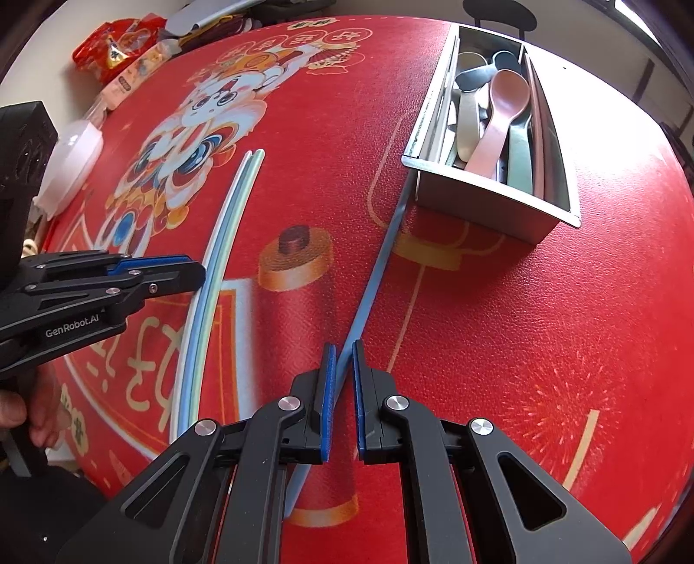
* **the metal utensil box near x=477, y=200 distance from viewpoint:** 11.9 cm.
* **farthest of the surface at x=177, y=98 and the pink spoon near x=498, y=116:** The surface at x=177, y=98.
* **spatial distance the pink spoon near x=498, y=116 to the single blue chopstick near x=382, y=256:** 13.5 cm.
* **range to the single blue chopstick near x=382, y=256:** 14.4 cm.
